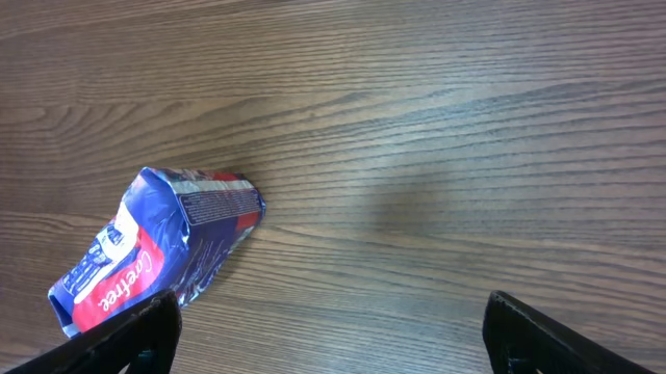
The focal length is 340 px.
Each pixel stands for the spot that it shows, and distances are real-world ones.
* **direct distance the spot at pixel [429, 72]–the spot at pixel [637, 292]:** 22.5 centimeters
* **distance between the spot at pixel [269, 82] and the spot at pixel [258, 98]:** 1.7 centimeters
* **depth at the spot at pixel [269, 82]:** 31.4 centimeters
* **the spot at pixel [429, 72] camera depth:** 27.7 centimeters
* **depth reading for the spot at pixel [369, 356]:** 29.6 centimeters
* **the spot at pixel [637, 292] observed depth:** 24.3 centimeters
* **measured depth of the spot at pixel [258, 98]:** 31.7 centimeters
